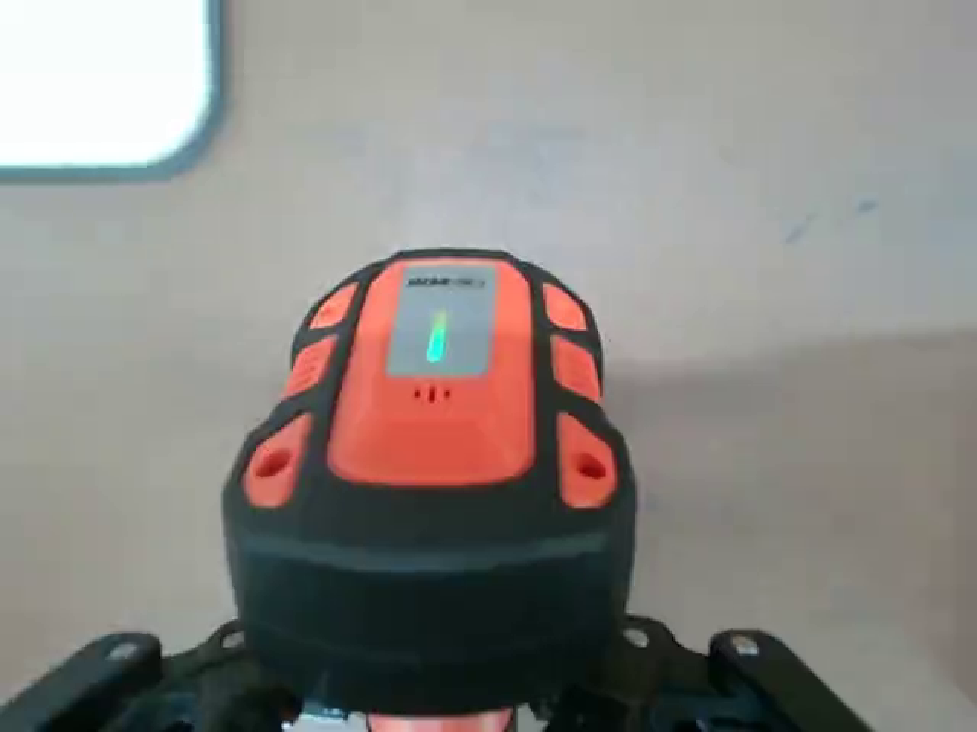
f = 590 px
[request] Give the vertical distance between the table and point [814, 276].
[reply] 0.0 in
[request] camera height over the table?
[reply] 10.9 in
